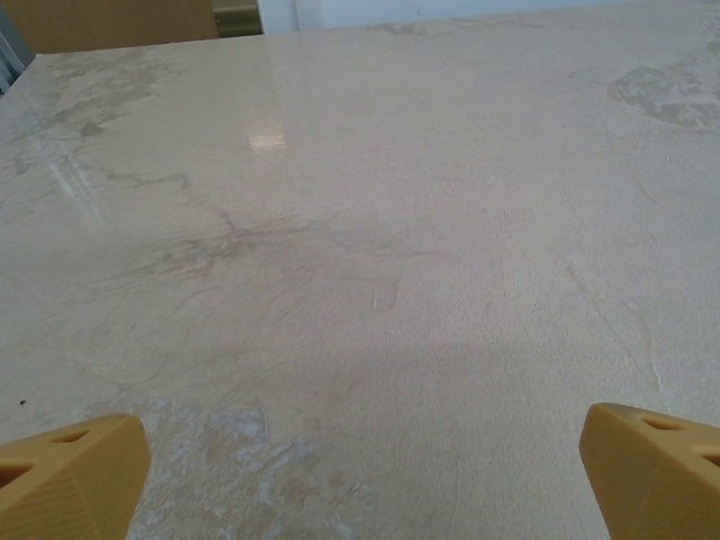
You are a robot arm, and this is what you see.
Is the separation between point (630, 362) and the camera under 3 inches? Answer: Nope.
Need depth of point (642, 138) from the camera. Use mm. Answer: 263 millimetres.
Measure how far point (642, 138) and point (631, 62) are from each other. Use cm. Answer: 9.9 centimetres.
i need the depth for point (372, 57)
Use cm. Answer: 34.9 centimetres.
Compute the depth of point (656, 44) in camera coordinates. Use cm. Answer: 33.6 centimetres.
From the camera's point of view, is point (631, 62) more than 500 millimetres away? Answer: Nope.
